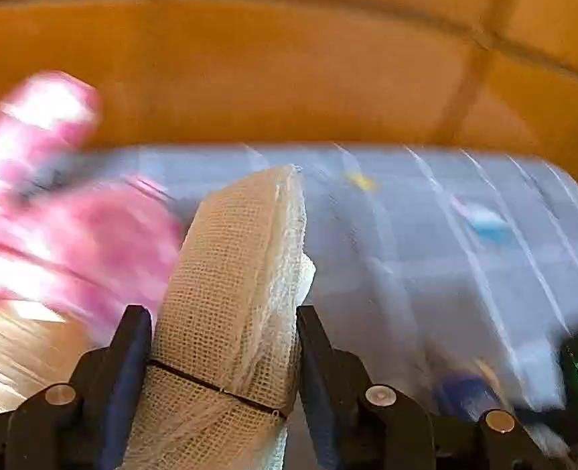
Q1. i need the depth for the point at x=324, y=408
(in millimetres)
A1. approx. 84 mm

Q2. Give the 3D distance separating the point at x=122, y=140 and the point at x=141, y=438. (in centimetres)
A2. approx. 36 cm

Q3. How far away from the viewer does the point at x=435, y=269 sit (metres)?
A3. approx. 0.38 m

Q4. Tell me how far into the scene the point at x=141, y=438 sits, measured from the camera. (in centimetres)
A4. approx. 9 cm

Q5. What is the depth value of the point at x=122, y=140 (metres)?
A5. approx. 0.39 m

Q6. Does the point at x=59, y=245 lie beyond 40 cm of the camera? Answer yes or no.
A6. no

